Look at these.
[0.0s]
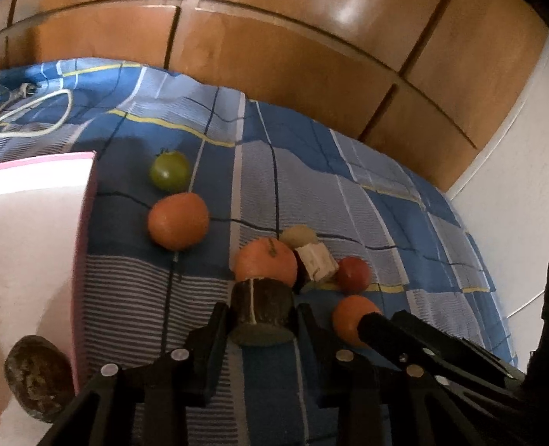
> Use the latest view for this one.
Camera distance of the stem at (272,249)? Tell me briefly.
Approximately 13.8 cm.
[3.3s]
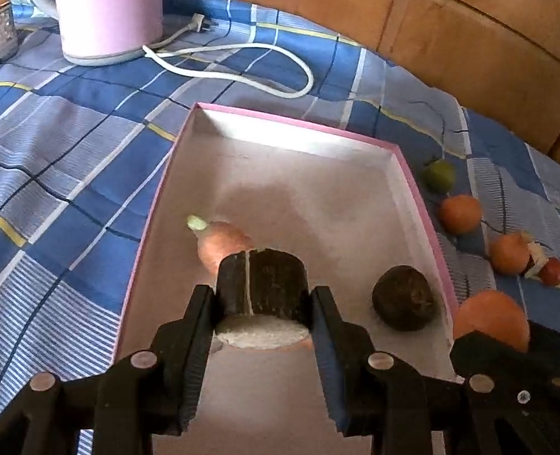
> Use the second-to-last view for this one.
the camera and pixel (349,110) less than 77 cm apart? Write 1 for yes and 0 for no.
1
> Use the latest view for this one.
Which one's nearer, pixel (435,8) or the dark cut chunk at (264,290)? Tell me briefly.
It looks like the dark cut chunk at (264,290) is nearer.
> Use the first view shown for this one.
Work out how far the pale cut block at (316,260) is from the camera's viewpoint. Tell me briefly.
Depth: 15.3 cm.
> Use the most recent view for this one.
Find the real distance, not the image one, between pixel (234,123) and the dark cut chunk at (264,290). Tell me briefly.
20.4 cm
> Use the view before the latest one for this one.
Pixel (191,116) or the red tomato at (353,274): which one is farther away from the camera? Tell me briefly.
pixel (191,116)
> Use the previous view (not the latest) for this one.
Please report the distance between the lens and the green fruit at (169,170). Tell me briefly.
16.3 cm, roughly.
